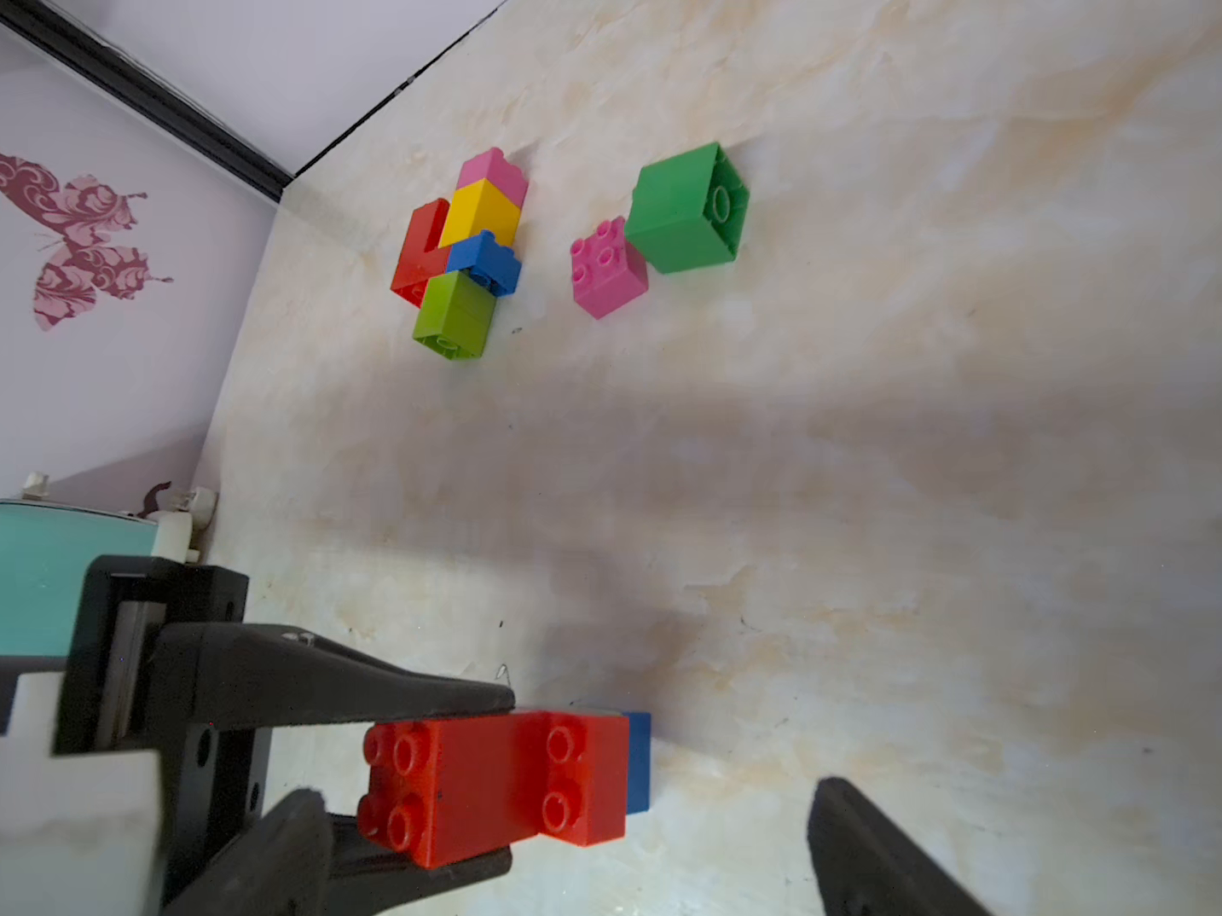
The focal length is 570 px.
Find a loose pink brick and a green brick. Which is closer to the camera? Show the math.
Loose pink brick: at (607, 266), depth ≈ 26.9 cm
Green brick: at (688, 206), depth ≈ 23.4 cm
Depths: 23.4 < 26.9
Closer to the camera: green brick
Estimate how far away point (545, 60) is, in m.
0.402
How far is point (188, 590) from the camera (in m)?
0.147
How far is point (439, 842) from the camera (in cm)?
14.4
